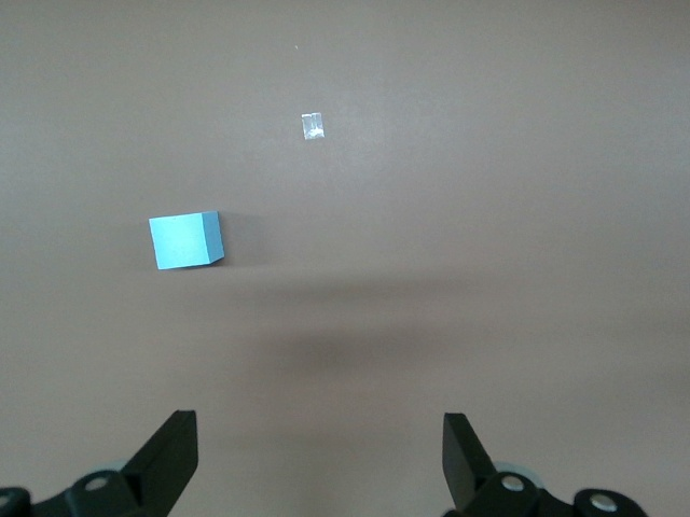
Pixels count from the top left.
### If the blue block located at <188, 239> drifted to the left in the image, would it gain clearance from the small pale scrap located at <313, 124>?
Yes

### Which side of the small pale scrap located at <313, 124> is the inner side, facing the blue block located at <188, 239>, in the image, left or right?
Left

